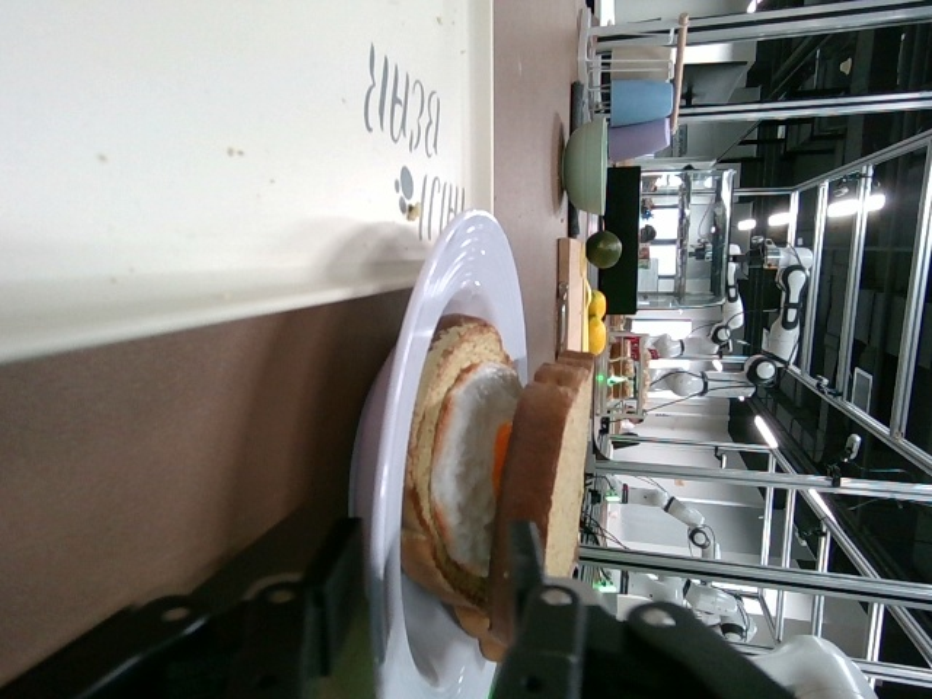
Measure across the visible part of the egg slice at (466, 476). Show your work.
True span ≈ 8.0 cm
Edge pixels: (451, 558), (487, 363)
Span in the image = √((487 - 451)² + (558 - 363)²) = 198 px
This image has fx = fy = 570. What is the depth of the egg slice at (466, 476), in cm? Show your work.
Distance = focal length × true span / span in the image = 570 × 8.0 / 198 = 23.0 cm
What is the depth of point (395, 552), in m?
0.15
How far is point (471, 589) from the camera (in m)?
0.23
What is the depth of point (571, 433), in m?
0.22
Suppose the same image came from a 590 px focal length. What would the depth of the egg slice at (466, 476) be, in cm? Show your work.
Distance = focal length × true span / span in the image = 590 × 8.0 / 198 = 23.8 cm
